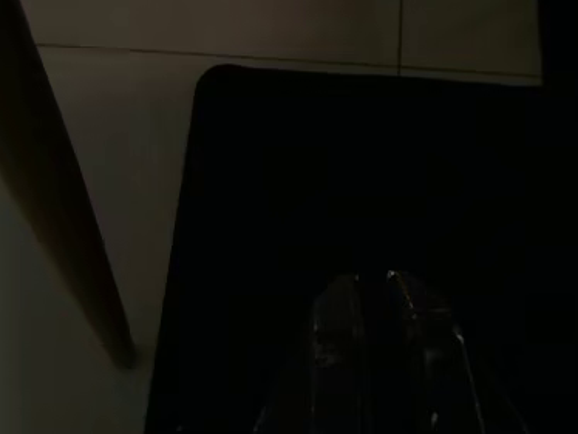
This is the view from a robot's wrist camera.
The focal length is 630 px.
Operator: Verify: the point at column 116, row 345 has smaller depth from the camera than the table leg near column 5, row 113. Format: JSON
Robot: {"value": false}
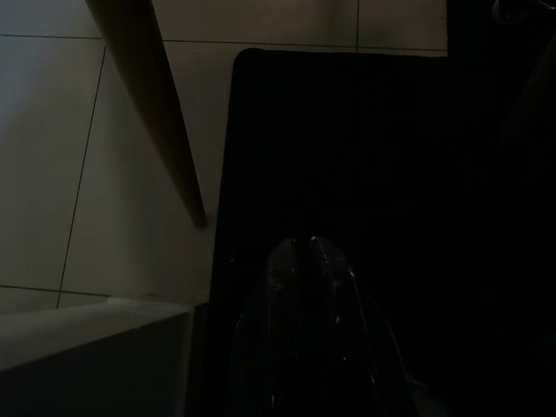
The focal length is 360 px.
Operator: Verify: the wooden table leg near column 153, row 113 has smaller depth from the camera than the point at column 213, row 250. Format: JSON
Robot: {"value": true}
